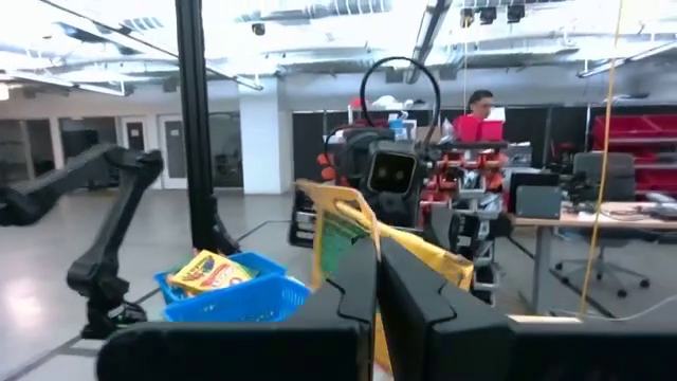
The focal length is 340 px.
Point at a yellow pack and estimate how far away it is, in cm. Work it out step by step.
Location: (209, 273)
Opposite edges: (172, 277), (239, 263)
Size in the image = sqrt((239 - 172)^2 + (277 - 263)^2) = 68 px
Real size: about 9.0 cm
Distance = focal length * real size / size in the image = 340 * 9.0 / 68 = 45.0 cm
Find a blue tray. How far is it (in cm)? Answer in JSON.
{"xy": [250, 259], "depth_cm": 54.0}
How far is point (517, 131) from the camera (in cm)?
433.1
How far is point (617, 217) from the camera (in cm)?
193.7
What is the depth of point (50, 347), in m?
2.049
